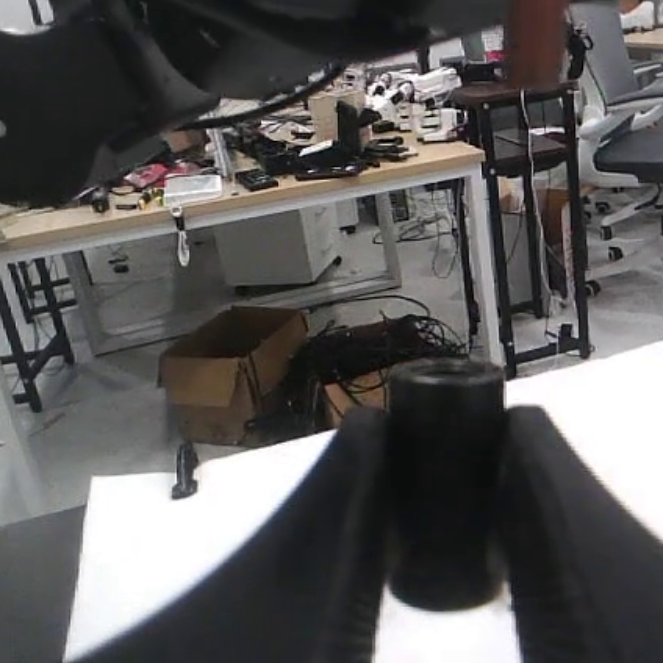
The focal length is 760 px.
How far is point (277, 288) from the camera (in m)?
3.203
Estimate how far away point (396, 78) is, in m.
2.108
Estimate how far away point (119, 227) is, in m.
1.624
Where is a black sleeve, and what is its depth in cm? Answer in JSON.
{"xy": [444, 452], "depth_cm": 10.7}
